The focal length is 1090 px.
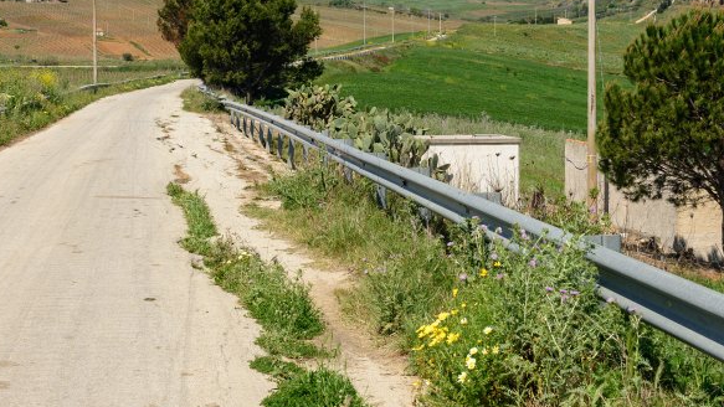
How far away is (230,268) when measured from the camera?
10292 millimetres

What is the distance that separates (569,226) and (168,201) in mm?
10767

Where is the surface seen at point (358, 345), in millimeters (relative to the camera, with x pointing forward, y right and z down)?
(7913, -23, 1011)

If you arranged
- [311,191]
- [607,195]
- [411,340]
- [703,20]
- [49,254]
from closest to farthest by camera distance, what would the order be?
1. [411,340]
2. [49,254]
3. [311,191]
4. [703,20]
5. [607,195]

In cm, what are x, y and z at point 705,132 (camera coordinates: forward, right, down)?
(1972, 629, -130)

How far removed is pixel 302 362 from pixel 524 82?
239 ft

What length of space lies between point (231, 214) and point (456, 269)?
658 centimetres

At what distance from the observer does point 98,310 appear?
28.8 feet

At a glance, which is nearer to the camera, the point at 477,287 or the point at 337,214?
the point at 477,287

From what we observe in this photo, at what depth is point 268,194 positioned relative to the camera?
1675 cm

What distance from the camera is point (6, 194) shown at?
16.8 metres

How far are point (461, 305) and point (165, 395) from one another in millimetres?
1829

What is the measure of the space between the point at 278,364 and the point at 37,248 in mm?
5583

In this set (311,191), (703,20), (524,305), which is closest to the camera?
(524,305)

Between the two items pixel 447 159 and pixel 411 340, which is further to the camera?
pixel 447 159

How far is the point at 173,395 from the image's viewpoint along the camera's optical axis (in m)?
6.45

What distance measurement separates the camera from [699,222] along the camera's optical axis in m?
22.9

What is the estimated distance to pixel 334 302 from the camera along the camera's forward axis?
933cm

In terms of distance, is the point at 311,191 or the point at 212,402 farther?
the point at 311,191

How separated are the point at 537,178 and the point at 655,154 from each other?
37.3ft

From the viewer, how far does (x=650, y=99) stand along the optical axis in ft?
66.6

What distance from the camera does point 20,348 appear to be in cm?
749

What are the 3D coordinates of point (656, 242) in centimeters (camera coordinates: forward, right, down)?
(2337, 632, 84)
